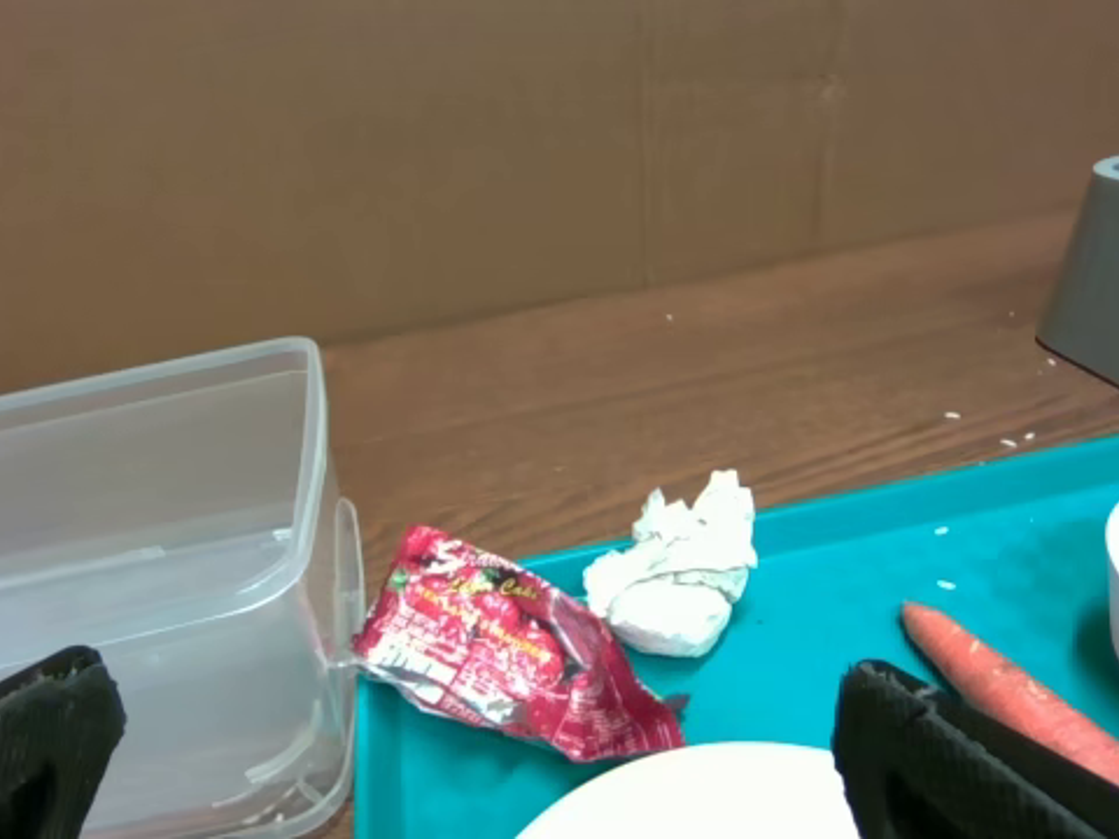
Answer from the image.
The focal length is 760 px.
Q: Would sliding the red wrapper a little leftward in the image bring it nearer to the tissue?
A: No.
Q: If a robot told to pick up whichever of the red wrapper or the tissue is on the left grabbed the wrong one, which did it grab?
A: The tissue.
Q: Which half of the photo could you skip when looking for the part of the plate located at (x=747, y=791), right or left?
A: Left.
